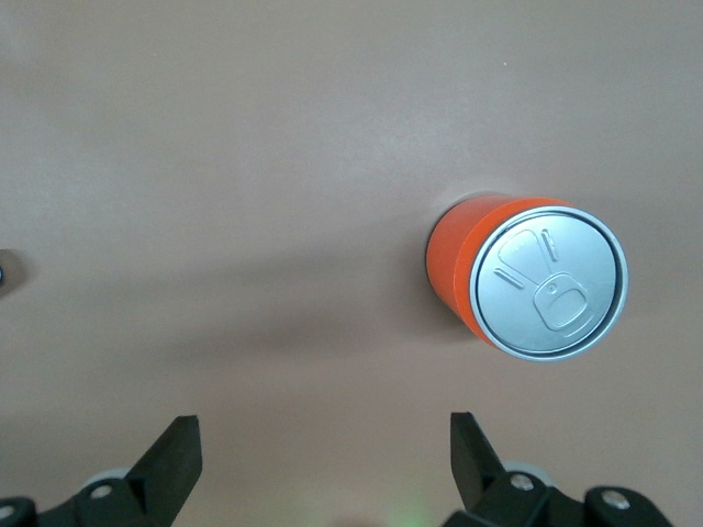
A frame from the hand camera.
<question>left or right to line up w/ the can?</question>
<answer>right</answer>
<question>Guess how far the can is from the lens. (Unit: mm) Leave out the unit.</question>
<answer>433</answer>
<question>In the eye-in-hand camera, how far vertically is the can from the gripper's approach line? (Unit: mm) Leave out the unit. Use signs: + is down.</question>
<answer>-24</answer>
